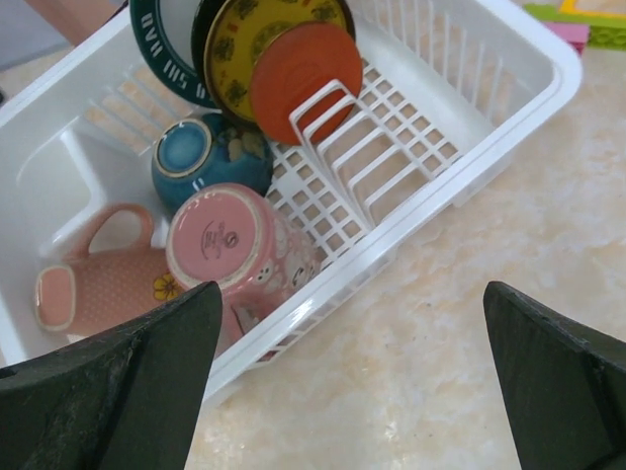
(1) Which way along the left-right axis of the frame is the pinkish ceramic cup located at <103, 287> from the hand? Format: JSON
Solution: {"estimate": "left"}
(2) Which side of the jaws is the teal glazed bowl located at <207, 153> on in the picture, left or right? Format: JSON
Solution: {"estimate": "left"}
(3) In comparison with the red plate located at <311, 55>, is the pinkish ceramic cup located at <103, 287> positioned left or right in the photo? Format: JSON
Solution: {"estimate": "left"}
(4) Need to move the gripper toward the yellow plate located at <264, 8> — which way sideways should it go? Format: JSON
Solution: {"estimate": "left"}
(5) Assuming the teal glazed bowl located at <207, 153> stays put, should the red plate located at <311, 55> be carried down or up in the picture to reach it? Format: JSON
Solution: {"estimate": "down"}
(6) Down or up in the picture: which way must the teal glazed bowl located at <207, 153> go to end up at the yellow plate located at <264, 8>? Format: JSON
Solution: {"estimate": "up"}
